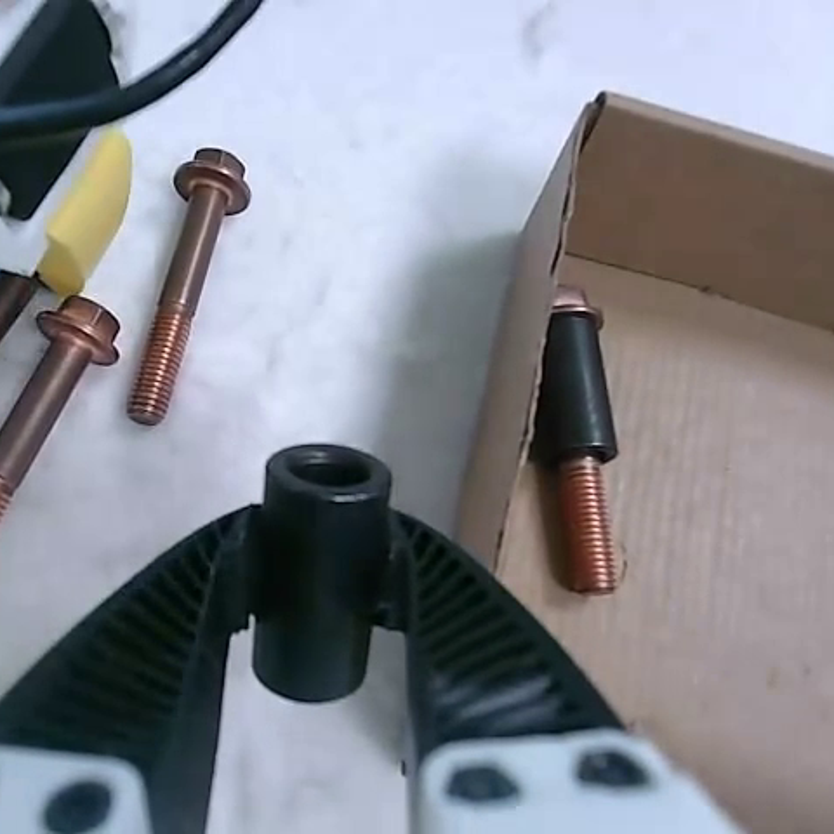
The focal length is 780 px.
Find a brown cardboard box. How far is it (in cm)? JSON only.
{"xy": [721, 244], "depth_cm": 20.8}
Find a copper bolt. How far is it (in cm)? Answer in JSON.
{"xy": [211, 183], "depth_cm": 21.5}
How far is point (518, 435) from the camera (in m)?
0.16
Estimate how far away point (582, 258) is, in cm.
22.4
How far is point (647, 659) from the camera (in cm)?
18.4
